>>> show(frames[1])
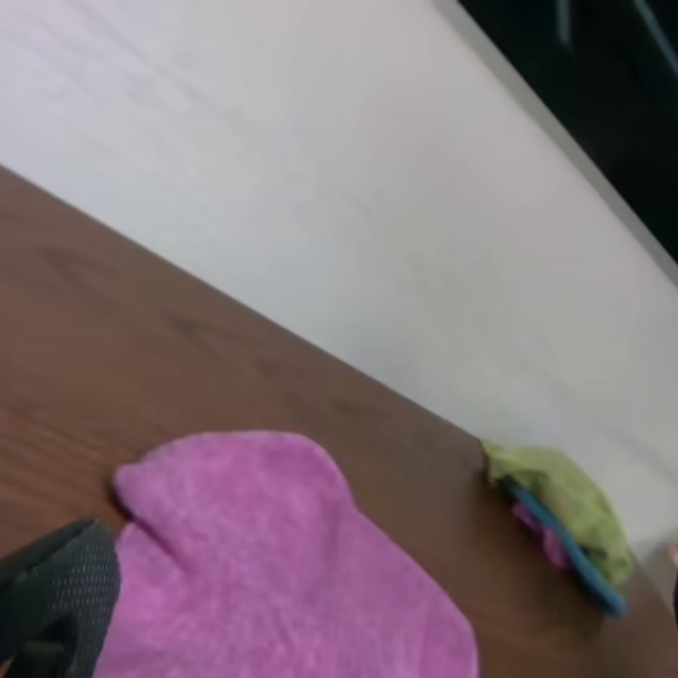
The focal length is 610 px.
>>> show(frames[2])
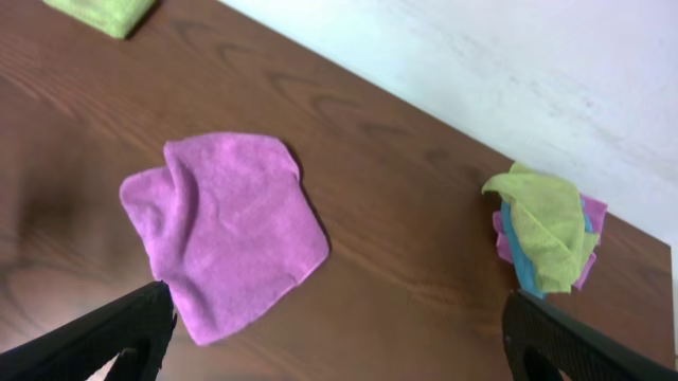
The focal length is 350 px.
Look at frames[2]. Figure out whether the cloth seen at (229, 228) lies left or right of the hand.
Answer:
The answer is left.
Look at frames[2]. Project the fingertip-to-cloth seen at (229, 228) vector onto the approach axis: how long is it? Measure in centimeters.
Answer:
About 37.0 centimetres, forward only.
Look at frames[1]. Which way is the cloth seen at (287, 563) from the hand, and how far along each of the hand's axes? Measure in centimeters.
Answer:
Shift 7.0 centimetres left, 23.8 centimetres down and 22.5 centimetres forward.
